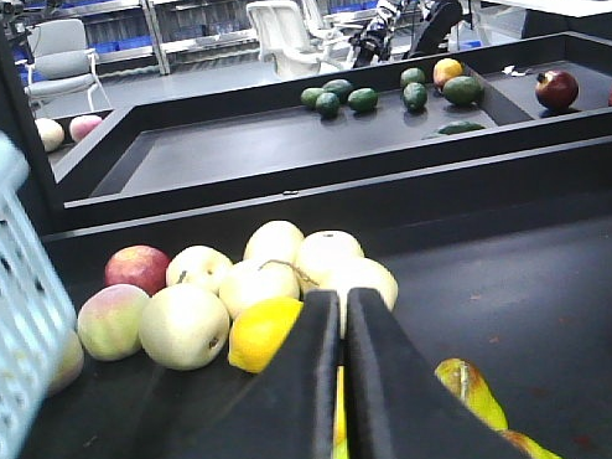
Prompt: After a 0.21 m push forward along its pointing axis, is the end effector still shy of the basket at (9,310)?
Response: yes

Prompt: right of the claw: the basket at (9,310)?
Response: no

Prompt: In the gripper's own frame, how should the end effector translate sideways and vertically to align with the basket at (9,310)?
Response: 0.222 m to the left; 0.164 m down

